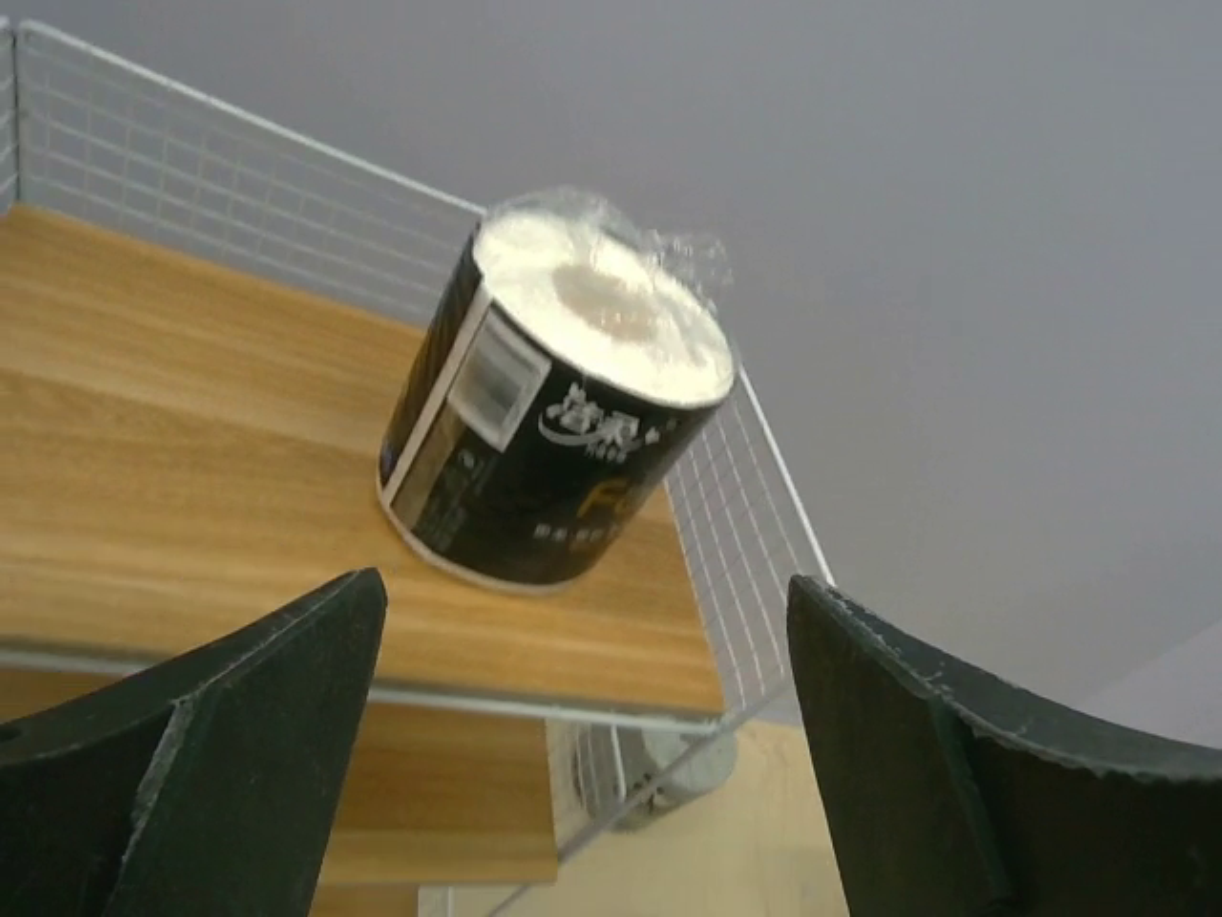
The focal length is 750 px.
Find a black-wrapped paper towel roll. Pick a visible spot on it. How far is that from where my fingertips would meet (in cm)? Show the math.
Where the fingertips would meet: pixel (582, 587), depth ≈ 14.8 cm
Black-wrapped paper towel roll: pixel (569, 367), depth ≈ 21.0 cm
Forward = object depth − fingertip depth = 21.0 − 14.8 = 6.2 cm
Right of the fingertips ≈ -0.7 cm
Down from the fingertips ≈ -5.2 cm
Straight-line distance = √(forward² + right² + down²) = √(6.2² + (-0.7)² + (-5.2)²) = 8.1 cm
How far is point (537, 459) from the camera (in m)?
0.229
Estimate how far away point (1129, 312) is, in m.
0.529
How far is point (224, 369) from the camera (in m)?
0.283
